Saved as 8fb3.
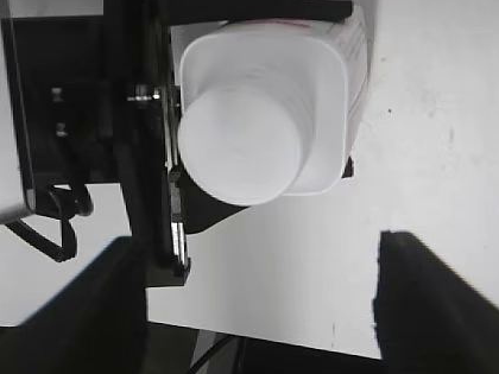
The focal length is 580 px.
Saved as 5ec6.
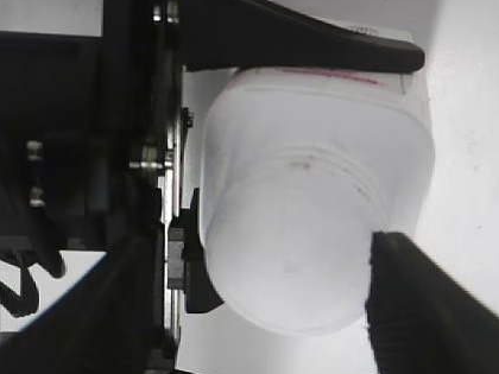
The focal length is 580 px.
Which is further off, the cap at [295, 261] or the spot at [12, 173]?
spot at [12, 173]
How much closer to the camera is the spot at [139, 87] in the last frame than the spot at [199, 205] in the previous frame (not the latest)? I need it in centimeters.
6.6
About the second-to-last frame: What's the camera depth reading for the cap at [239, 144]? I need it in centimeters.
16.7
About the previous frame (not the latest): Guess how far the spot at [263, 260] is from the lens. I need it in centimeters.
33.8
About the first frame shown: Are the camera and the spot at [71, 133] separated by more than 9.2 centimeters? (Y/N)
Y
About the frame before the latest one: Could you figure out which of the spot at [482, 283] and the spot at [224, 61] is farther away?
spot at [482, 283]
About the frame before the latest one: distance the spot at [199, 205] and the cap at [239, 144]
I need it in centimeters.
6.1
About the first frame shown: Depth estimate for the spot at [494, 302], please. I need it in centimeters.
30.3
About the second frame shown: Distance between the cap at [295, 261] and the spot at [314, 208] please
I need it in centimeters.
1.3
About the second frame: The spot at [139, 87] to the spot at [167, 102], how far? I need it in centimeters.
1.0
